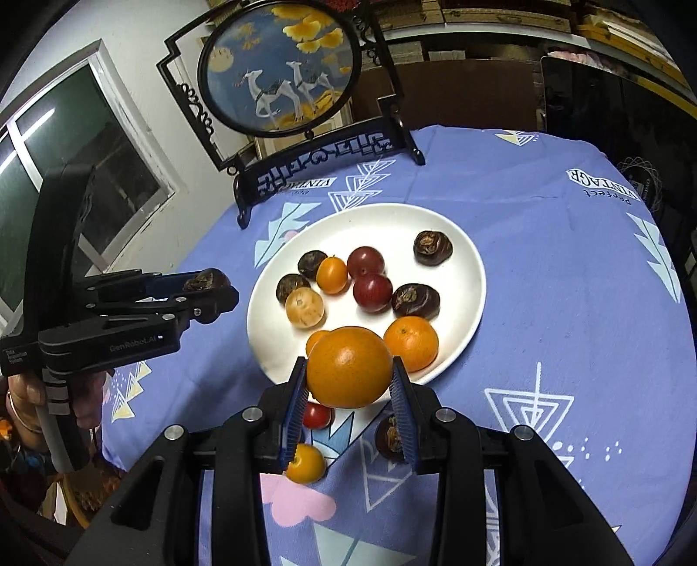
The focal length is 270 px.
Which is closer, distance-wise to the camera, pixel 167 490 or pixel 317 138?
pixel 167 490

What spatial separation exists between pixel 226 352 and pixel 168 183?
51.56 inches

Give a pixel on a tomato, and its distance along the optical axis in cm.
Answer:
(316,416), 20.9 cm

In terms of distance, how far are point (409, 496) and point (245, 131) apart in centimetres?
60.1

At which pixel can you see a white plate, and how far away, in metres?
[471, 261], 0.246 metres

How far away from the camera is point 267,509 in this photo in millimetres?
179

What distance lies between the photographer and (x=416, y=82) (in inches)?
32.29

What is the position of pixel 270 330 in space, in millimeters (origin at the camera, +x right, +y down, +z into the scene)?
(-89, 38, 290)

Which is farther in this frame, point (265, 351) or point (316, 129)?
point (316, 129)

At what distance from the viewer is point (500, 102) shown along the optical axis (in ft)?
2.39

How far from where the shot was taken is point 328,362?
10.1 cm

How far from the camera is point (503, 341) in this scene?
0.702 feet

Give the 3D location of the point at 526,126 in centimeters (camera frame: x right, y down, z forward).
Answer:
(71.7, -68.9, 75.0)

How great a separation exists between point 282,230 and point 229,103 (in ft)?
0.95

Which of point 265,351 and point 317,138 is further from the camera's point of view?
point 317,138

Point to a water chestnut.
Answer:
[390, 436]

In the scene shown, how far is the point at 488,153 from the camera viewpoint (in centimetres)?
41.3

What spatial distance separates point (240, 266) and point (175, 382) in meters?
0.21

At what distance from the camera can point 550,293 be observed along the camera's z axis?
220 mm

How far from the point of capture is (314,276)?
0.31 metres
